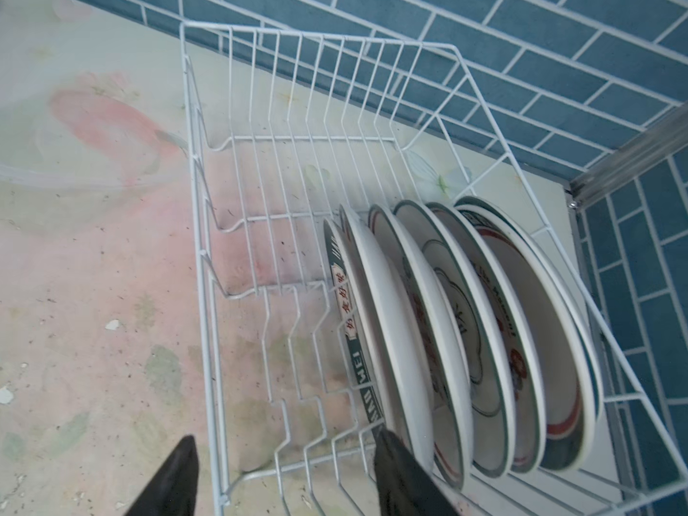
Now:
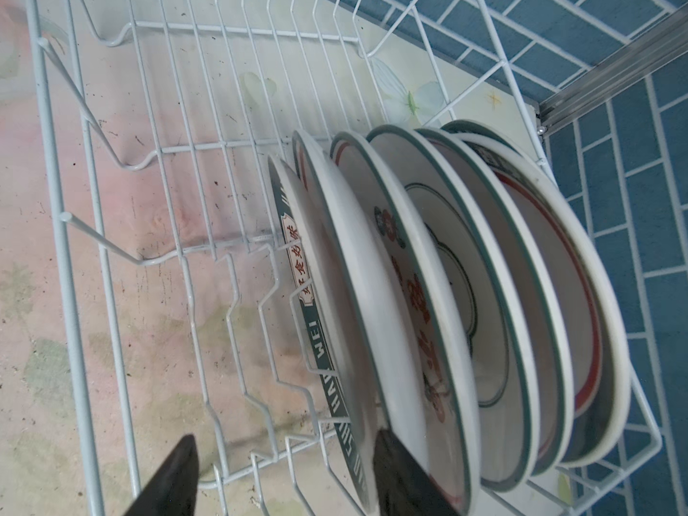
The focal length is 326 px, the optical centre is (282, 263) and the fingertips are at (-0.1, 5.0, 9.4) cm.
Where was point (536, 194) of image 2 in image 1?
[515, 248]
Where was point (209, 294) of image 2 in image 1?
[275, 325]
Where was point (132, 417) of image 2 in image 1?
[214, 412]
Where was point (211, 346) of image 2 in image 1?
[274, 364]
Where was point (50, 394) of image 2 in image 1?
[160, 386]
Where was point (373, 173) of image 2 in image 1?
[393, 234]
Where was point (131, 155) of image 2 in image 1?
[224, 222]
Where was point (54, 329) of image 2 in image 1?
[166, 339]
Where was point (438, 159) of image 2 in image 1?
[437, 224]
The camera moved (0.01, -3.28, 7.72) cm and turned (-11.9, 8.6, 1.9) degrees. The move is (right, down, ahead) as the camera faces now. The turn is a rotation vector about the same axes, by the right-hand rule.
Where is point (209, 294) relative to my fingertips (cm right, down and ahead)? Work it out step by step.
Same point in image 1: (275, 325)
Lens distortion: small, but non-square pixels can throw off triangulation
Depth by eye ≈ 26.2 cm
Right of the camera = (x − centre x) × depth ÷ focal length = (209 − 282) × 26.2 ÷ 326 = -5.9 cm
Down from the camera = (y − centre y) × depth ÷ focal length = (294 − 263) × 26.2 ÷ 326 = 2.5 cm
Offset = (right, down, depth) − fingertips = (-5.9, 2.5, 26.2) − (-0.1, 5.0, 9.4) = (-5.8, -2.5, 16.8) cm
If I closed now, would that point be between the fingertips? no
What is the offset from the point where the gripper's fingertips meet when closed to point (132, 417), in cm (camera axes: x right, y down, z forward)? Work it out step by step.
Same point in image 1: (214, 412)
Lens distortion: small
Without the rotation = (214, 412) rotated by (11.9, -8.6, -1.9) degrees = (171, 343)
Shift in y = 343 − 417 = -74 px
Pixels from centre = 343 − 263 = 80 px
Depth = (focal length × move down − pixels from centre × move ahead) ÷ shift = (326 × (-3.28) − 80 × 7.72) ÷ (-74) = (-1069.28 − 617.6) ÷ (-74) = -1686.88 ÷ (-74) = 22.8 cm
Right of the camera ≈ -10.6 cm
Down from the camera ≈ 10.1 cm
Offset = (right, down, depth) − fingertips = (-10.6, 10.1, 22.8) − (-0.1, 5.0, 9.4) = (-10.5, 5.1, 13.4) cm
If I closed now, would that point be between the fingertips? no
